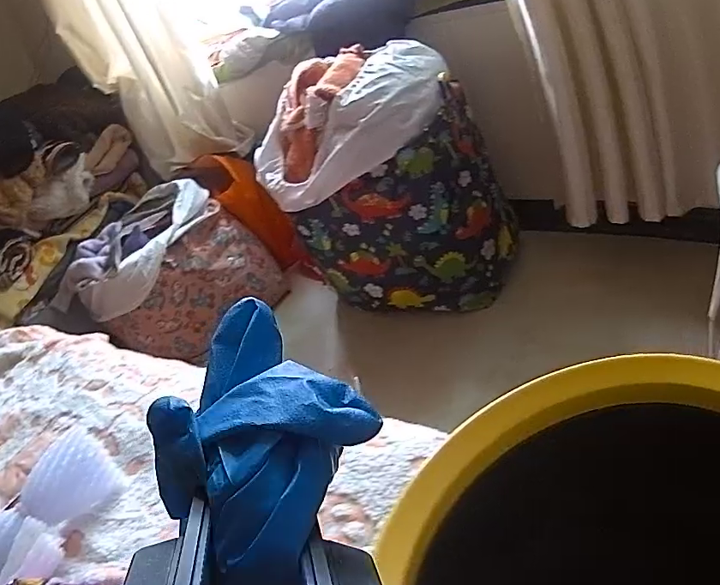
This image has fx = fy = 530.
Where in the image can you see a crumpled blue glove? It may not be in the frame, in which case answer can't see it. (256, 448)
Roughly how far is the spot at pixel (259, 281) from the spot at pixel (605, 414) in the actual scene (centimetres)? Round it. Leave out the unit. 135
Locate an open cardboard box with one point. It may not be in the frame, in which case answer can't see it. can't see it
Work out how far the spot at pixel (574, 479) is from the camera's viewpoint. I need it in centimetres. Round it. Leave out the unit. 28
